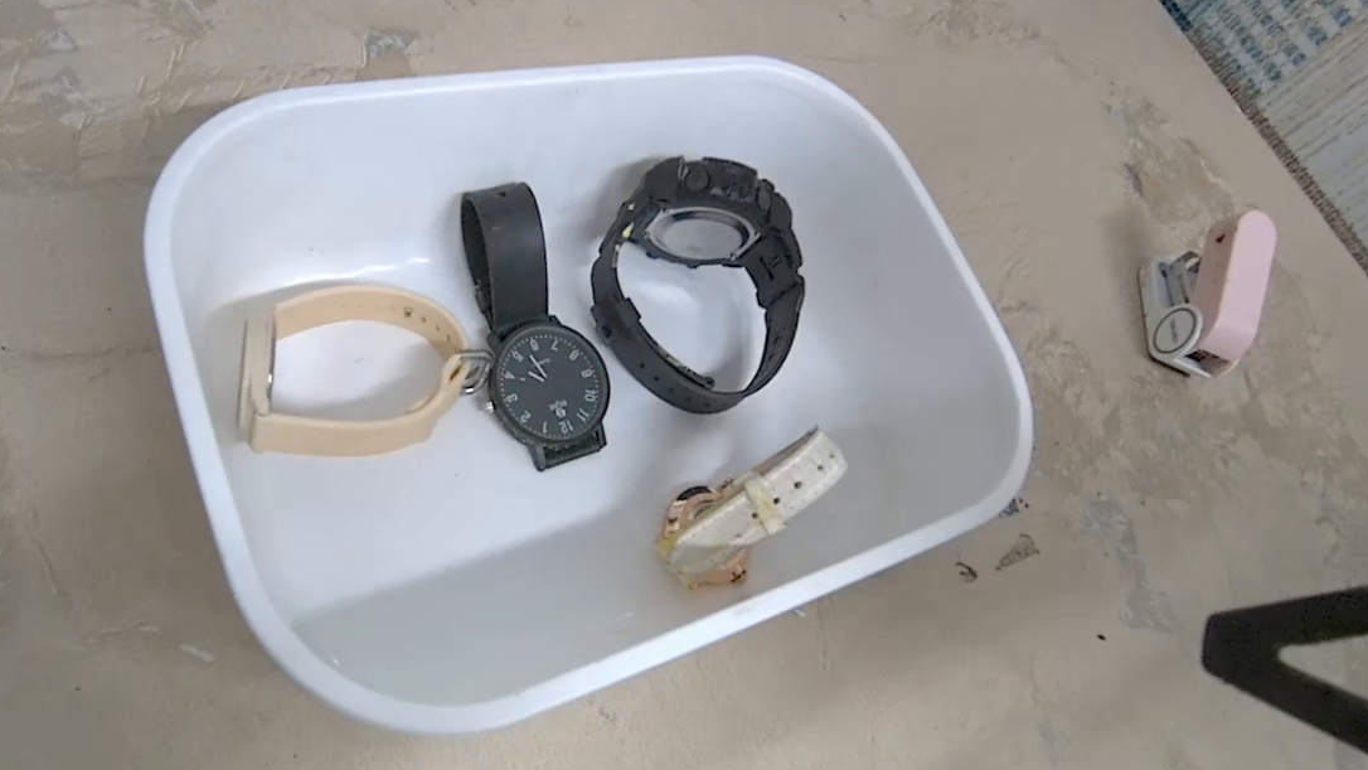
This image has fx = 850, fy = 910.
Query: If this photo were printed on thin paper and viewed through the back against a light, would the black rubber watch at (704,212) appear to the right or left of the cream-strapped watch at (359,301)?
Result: left
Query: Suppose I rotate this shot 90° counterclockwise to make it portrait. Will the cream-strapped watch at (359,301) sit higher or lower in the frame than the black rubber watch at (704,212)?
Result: lower
